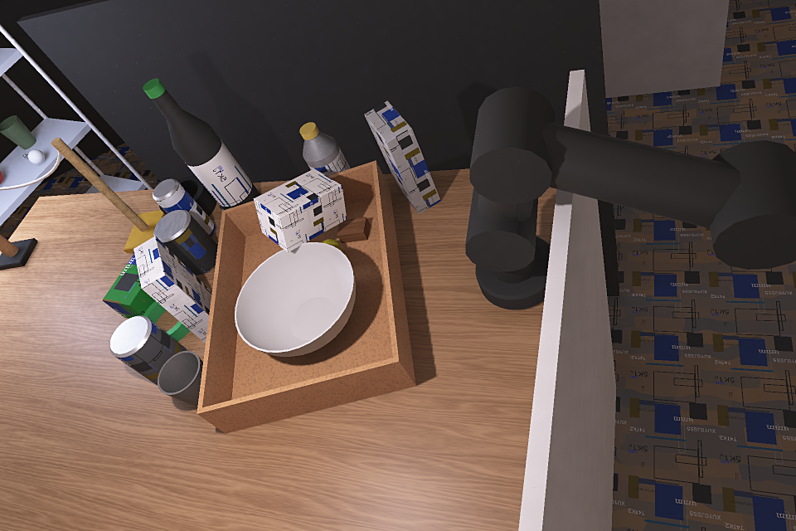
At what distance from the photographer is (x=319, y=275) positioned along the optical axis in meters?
0.984

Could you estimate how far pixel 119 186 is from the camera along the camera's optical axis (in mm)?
2054

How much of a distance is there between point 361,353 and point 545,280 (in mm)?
290

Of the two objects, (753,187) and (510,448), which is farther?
(510,448)

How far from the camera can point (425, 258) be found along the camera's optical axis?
3.168ft

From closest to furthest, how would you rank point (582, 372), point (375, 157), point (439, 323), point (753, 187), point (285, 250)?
point (753, 187), point (582, 372), point (439, 323), point (285, 250), point (375, 157)

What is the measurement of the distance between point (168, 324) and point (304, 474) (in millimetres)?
422

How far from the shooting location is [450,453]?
0.762m

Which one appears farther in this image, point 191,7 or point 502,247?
point 191,7

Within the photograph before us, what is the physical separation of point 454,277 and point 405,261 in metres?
0.094

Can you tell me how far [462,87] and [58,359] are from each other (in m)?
0.975

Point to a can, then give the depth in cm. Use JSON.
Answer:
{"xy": [143, 346], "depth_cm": 90.6}

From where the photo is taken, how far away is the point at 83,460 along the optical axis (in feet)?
3.111

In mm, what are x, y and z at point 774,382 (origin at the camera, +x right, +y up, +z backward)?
(967, -301, -1529)

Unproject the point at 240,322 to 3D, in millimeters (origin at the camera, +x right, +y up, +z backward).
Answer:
(-243, -87, -916)

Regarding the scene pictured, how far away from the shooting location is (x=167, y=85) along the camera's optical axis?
1.508m

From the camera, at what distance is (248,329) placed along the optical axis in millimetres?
923

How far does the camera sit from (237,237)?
1100 mm
